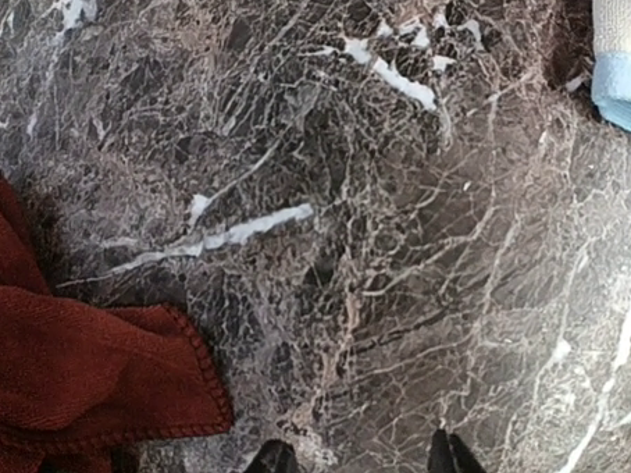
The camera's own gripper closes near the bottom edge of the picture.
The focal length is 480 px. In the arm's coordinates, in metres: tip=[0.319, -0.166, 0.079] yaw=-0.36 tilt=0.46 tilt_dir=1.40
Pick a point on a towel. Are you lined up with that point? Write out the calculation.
Towel: at (35, 377)
Where the gripper would land: (380, 367)
Offset right in the image ~ -0.126 m
Offset up in the image ~ -0.007 m
Image right, in the arm's axes = (cos(yaw), sin(yaw)) = (cos(-0.36), sin(-0.36)) = (0.936, -0.352)
Image up, in the arm's axes = (-sin(yaw), cos(yaw)) = (0.352, 0.936)
Move = offset right * image right + offset up * image up = -0.126 * (0.936, -0.352) + (-0.007) * (0.352, 0.936) = (-0.120, 0.038) m
New position = tip + move = (0.319, -0.166) + (-0.120, 0.038) = (0.199, -0.128) m
Length of the move = sqrt((-0.120)**2 + 0.038**2) = 0.126 m
Lined up (within 0.02 m)? 0.126 >= 0.02, so no
